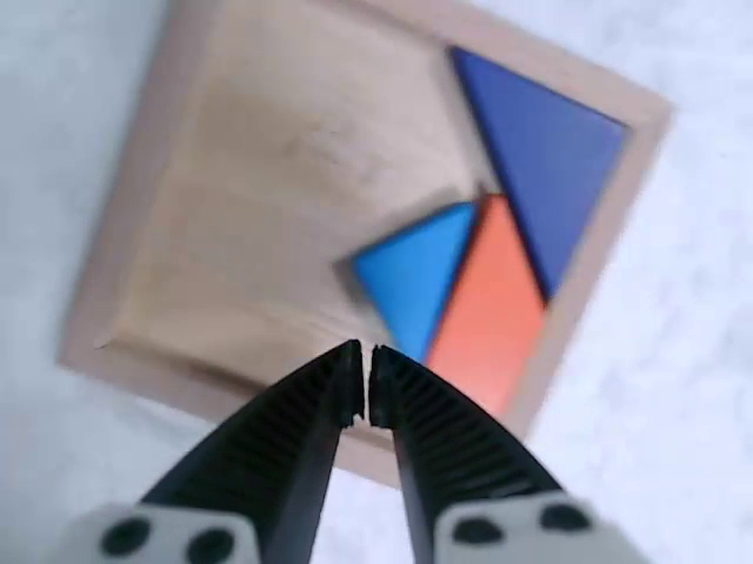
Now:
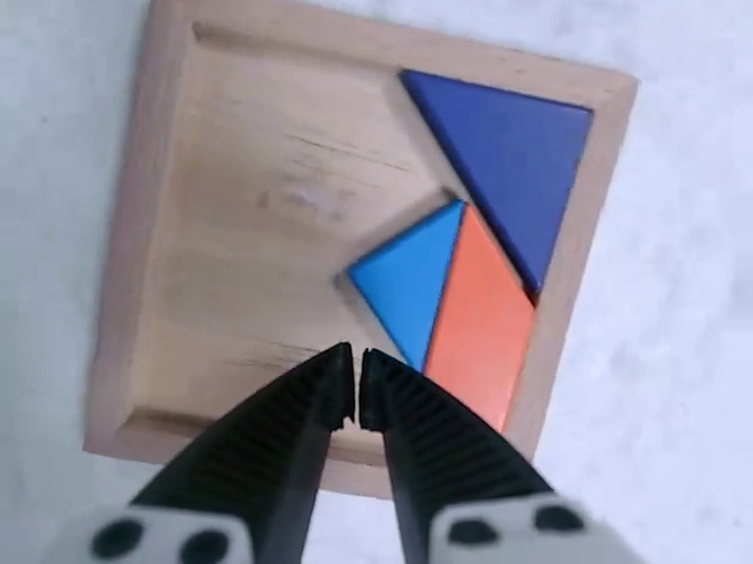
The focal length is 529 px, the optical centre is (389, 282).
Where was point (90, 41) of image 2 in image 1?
out of view
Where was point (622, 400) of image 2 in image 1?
[598, 419]
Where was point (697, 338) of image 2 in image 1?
[678, 375]
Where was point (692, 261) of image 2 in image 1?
[692, 301]
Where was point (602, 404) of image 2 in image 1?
[579, 420]
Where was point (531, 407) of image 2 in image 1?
[515, 408]
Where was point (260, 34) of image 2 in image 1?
out of view
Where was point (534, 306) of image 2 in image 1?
[542, 310]
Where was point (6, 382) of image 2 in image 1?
out of view
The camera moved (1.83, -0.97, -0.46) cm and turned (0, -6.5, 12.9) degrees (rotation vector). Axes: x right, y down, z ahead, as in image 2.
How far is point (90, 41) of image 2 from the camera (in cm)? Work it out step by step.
In image 1: out of view, so can't triangulate
Depth ≈ 13.3 cm
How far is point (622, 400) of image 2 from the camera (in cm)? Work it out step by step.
In image 1: (598, 419)
Lens distortion: small
With the camera's turn undone = (598, 419) rotated by (0, 6.5, -12.9) degrees = (698, 367)
Shift in x = 698 - 622 = 76 px
Pixels from centre = 698 - 389 = 309 px
Depth = (focal length * move right - pixels from centre * move ahead) / shift = (529 * 1.83 - 309 * (-0.46)) / 76 = (968.07 - (-142.14)) / 76 = 1110.21 / 76 = 14.6 cm
